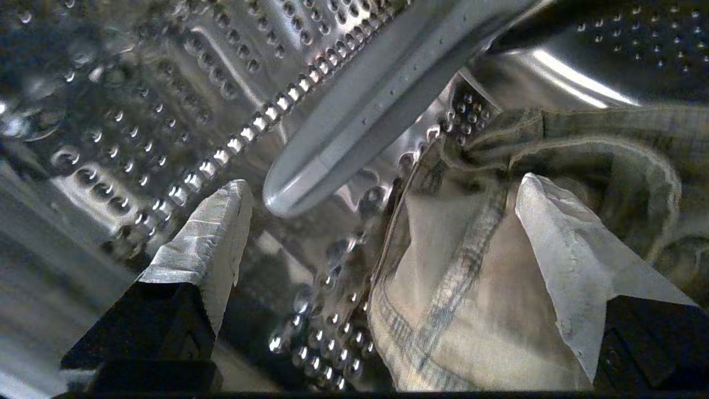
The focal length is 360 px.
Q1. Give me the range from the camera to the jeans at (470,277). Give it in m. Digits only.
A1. 0.152

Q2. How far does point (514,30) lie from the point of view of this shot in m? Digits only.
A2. 0.285

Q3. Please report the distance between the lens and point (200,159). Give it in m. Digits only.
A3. 0.222

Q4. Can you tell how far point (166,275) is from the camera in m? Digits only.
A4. 0.077

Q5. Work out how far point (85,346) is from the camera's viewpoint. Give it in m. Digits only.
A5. 0.062

